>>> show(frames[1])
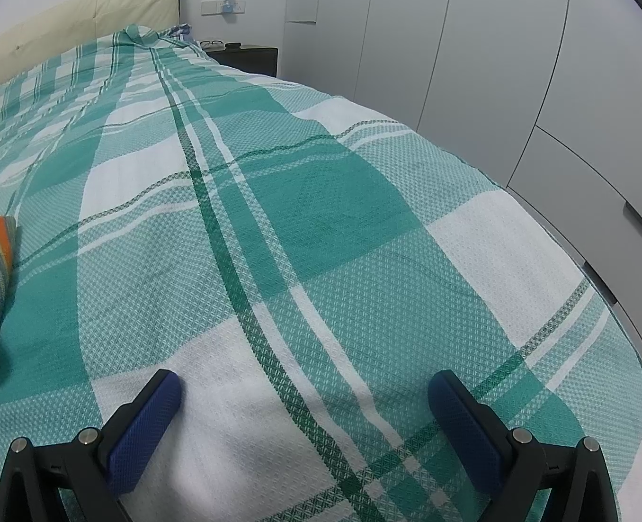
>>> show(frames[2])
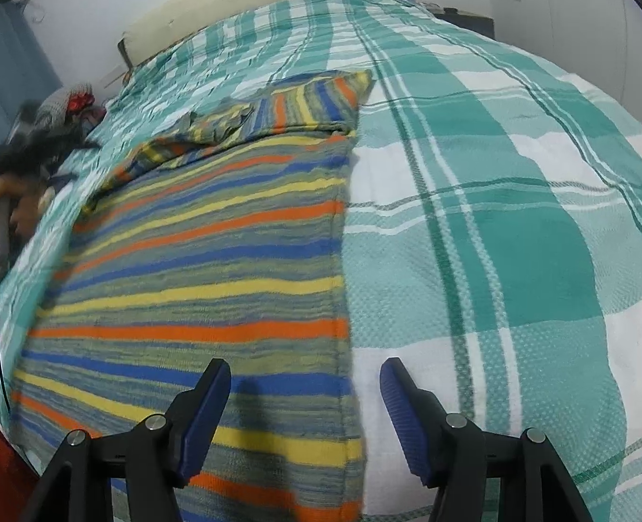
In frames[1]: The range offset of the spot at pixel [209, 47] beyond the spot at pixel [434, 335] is 1037mm.
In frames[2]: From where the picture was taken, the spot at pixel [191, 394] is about 83mm away.
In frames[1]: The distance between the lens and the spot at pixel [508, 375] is 91mm.
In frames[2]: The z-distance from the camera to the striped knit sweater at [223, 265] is 173mm.
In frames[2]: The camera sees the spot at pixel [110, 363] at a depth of 148mm.
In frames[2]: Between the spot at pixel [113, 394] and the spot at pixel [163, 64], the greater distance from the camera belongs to the spot at pixel [163, 64].
